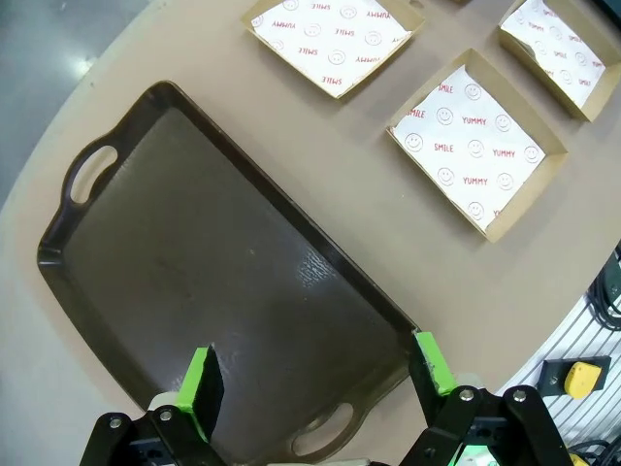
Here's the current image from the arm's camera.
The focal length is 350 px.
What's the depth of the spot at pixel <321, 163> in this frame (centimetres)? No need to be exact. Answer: 33 centimetres
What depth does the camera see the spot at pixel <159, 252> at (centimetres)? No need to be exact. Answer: 35 centimetres
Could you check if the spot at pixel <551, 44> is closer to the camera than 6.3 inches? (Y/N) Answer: N
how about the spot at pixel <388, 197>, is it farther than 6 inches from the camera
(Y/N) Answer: Y
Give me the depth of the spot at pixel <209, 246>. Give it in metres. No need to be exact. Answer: 0.34 metres
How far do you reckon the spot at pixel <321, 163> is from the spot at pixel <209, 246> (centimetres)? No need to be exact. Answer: 14 centimetres
